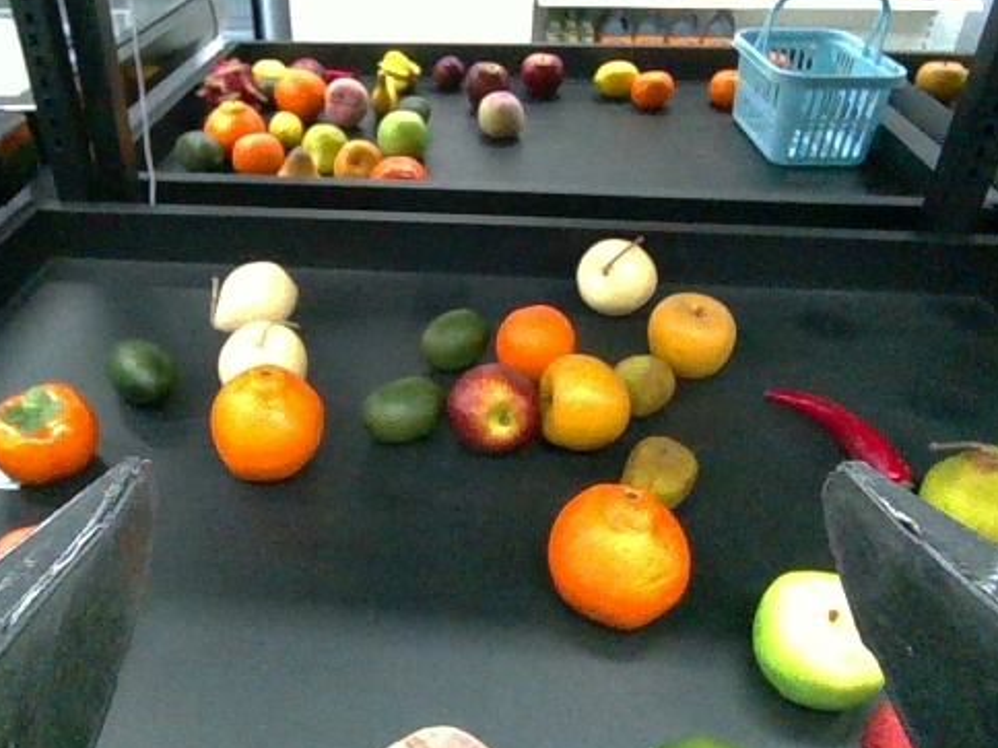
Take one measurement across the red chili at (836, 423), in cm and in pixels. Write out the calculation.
Real span ≈ 13.6 cm
Edges: (789, 390), (912, 476)
Span in the image = √((912 − 789)² + (476 − 390)²) = 150 px
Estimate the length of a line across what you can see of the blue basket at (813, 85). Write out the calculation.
Real span ≈ 27.6 cm
Edges: (739, 78), (904, 78)
Span in the image = 904 − 739 = 165 px
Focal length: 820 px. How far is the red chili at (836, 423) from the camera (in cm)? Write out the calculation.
Depth = focal length × real span ÷ span in the image = 820 × 13.6 ÷ 150 = 74.3 cm
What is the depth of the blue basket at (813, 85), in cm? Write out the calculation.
Depth = focal length × real span ÷ span in the image = 820 × 27.6 ÷ 165 = 137.2 cm
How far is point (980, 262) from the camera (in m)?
0.965
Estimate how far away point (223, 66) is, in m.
1.667
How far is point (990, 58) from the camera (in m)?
0.927
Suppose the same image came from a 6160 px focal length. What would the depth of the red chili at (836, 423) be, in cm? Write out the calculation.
Depth = focal length × real span ÷ span in the image = 6160 × 13.6 ÷ 150 = 558.5 cm
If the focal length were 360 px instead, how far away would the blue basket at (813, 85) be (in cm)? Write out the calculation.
Depth = focal length × real span ÷ span in the image = 360 × 27.6 ÷ 165 = 60.2 cm
